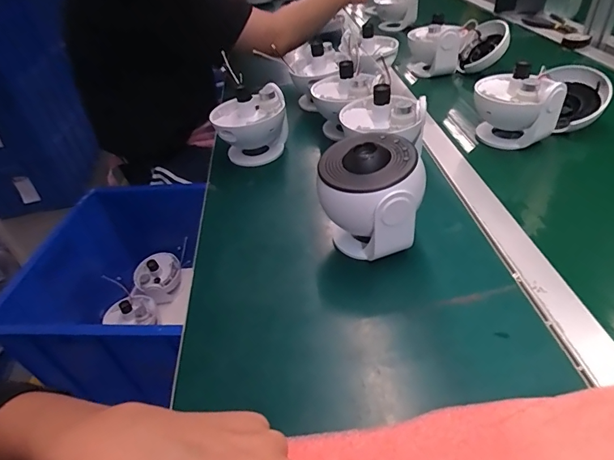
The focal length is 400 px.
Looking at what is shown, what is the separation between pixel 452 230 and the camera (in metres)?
0.487

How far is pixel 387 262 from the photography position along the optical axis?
45.1cm

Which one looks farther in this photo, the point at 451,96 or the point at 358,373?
the point at 451,96

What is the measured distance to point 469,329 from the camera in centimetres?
37.9

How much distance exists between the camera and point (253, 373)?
0.384 m

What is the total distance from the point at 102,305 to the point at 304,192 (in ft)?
2.363

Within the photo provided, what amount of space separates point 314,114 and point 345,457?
24.31 inches

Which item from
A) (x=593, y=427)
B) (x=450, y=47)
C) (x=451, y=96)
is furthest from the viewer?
(x=451, y=96)

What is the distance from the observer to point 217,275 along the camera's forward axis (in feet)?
1.513

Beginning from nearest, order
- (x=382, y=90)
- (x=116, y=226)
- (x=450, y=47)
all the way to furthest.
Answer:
(x=382, y=90) < (x=450, y=47) < (x=116, y=226)

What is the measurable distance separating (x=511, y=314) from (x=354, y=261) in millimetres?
168

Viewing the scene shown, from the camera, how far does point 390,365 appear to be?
0.373 meters

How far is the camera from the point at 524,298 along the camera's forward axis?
393 millimetres

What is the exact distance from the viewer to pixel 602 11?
0.857m

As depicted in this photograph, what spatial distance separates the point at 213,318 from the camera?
0.424 m

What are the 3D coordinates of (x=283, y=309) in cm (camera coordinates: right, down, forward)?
(-2.5, 8.4, 42.7)

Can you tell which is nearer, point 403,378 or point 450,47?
point 403,378

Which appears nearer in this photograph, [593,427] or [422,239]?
[593,427]

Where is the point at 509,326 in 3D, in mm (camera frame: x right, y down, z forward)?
(189, 90, 373)

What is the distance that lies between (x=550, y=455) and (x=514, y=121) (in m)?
0.450

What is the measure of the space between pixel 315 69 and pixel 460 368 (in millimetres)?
588

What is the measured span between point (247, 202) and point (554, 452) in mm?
438

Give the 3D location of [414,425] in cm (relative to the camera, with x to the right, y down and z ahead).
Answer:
(8.3, 15.0, 30.7)
